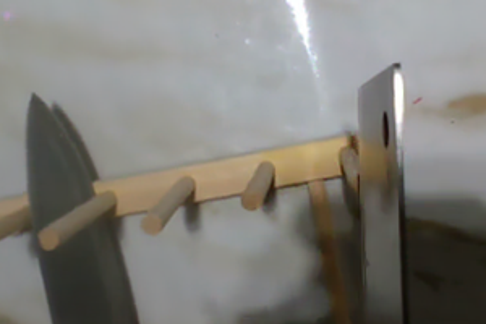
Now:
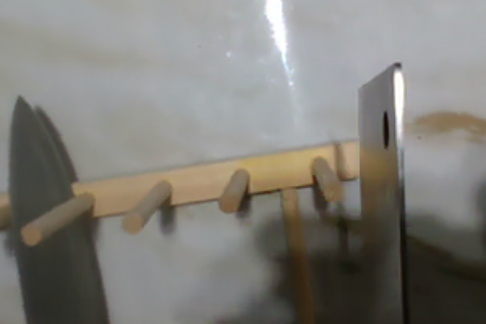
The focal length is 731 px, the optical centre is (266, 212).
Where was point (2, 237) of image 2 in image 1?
[26, 239]
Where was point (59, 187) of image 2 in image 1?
[80, 186]
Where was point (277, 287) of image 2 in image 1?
[307, 284]
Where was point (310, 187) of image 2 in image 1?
[338, 178]
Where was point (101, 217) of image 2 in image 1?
[124, 216]
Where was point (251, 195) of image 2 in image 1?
[277, 188]
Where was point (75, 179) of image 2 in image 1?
[96, 177]
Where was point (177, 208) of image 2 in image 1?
[201, 204]
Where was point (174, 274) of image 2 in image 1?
[200, 273]
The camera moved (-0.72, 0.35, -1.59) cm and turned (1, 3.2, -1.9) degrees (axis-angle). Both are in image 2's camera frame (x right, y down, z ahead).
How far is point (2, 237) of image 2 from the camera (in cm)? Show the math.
Same point in image 1: (26, 239)
Lens distortion: small
Corrected for the turn = (26, 239) rotated by (-1, -3.2, 1.9) degrees = (-21, 244)
Shift in x = -21 - 2 = -23 px
Pixels from centre = -21 - 266 = -287 px
Depth = (focal length · move right - pixels from centre · move ahead) / shift = (731 · (-0.72) - (-287) · (-1.59)) / (-23) = (-526.32 - 456.33) / (-23) = -982.65 / (-23) = 42.7 cm
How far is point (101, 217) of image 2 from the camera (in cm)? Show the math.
Same point in image 1: (124, 216)
Lens distortion: small
Corrected for the turn = (124, 216) rotated by (-1, -3.2, 1.9) degrees = (81, 223)
Shift in x = 81 - 101 = -20 px
Pixels from centre = 81 - 266 = -185 px
Depth = (focal length · move right - pixels from centre · move ahead) / shift = (731 · (-0.72) - (-185) · (-1.59)) / (-20) = (-526.32 - 294.15) / (-20) = -820.47 / (-20) = 41.0 cm
